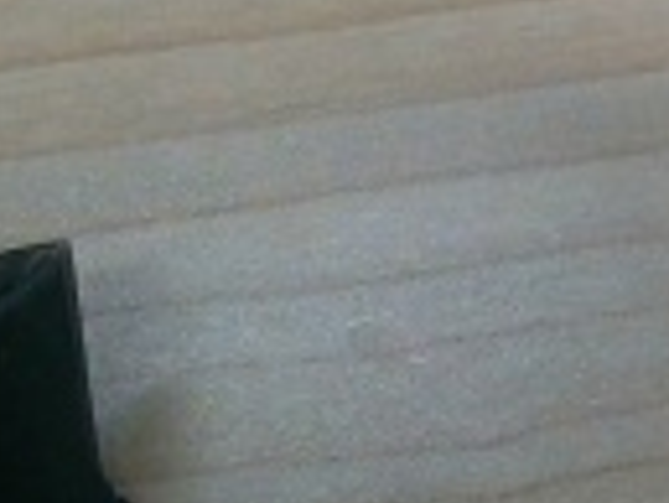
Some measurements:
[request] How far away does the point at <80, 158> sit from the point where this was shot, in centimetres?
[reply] 12.0 centimetres
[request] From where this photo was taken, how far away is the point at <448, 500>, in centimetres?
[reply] 10.0 centimetres
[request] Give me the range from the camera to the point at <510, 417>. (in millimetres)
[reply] 102 millimetres
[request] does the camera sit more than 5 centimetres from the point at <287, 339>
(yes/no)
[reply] yes
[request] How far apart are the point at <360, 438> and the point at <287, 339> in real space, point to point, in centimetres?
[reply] 1.2 centimetres
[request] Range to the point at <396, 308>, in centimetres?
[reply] 10.8 centimetres
